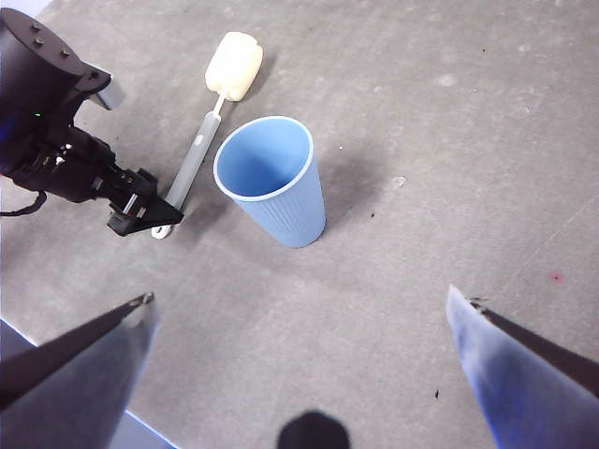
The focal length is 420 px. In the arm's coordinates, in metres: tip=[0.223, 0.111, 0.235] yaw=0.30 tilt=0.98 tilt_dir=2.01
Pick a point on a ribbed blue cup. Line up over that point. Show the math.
Ribbed blue cup: at (265, 163)
Going straight down, the gripper lands at: (365, 423)
Error right in the picture: about -0.068 m
Error up in the picture: about 0.202 m
Picture right, in the arm's axes = (cos(yaw), sin(yaw)) = (cos(0.30), sin(0.30)) = (0.955, 0.296)
Picture up, in the arm's axes = (-sin(yaw), cos(yaw)) = (-0.296, 0.955)
Move = error right * picture right + error up * picture up = -0.068 * (0.955, 0.296) + 0.202 * (-0.296, 0.955) = (-0.125, 0.173) m
Goal = tip + move = (0.223, 0.111) + (-0.125, 0.173) = (0.098, 0.284) m
Distance to move = sqrt((-0.125)^2 + 0.173^2) = 0.213 m
Lined up before the move (within 0.02 m)? 0.213 >= 0.02, so no
